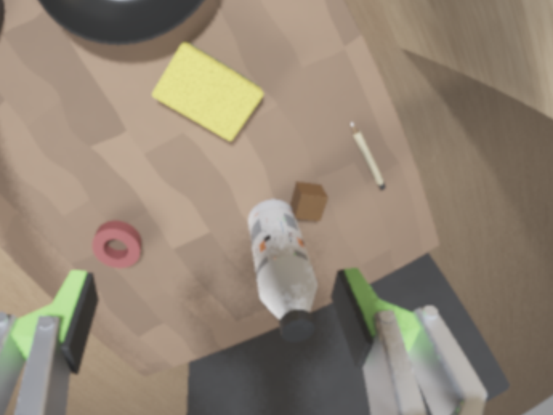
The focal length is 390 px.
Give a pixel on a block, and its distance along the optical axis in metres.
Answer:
(308,201), 0.439 metres

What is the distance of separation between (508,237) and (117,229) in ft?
6.237

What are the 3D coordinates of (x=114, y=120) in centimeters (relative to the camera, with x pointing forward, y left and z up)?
(38.7, 17.1, 9.2)

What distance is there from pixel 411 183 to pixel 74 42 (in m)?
0.427

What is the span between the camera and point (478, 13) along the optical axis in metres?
0.659

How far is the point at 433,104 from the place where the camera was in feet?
4.348

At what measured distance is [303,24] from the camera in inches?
14.49

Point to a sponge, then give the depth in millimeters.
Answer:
[207, 92], 363 millimeters

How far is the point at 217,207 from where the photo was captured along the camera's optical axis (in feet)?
1.518

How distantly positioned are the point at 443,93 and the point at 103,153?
125.7 centimetres

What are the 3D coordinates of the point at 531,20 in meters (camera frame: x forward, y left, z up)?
(0.517, -0.442, 0.294)

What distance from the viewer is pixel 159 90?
354mm

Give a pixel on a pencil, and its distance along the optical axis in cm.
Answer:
[369,157], 45.1 cm

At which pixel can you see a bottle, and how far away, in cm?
(282, 268), 36.5 cm

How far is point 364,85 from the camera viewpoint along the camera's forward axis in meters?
0.412

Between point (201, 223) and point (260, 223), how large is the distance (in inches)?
3.18

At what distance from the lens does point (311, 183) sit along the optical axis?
464mm

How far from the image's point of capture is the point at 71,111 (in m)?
0.372
